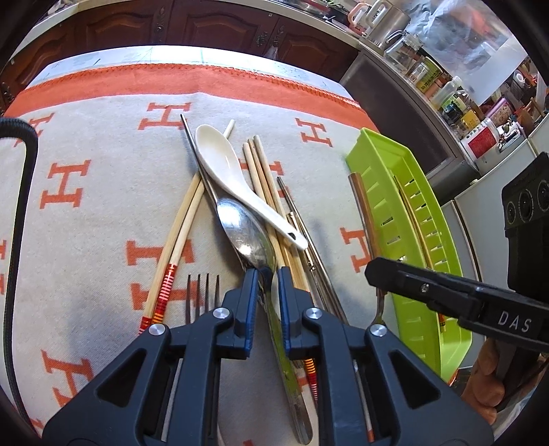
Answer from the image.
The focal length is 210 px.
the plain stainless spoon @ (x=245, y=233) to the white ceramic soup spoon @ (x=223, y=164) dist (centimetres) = 6.1
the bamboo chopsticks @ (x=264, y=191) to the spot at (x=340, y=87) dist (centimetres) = 40.2
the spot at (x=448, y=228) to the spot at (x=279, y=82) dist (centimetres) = 32.5
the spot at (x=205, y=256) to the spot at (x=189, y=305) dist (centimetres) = 3.4
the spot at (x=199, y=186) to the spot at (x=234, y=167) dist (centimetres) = 3.2
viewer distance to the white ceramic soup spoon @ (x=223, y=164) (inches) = 6.2
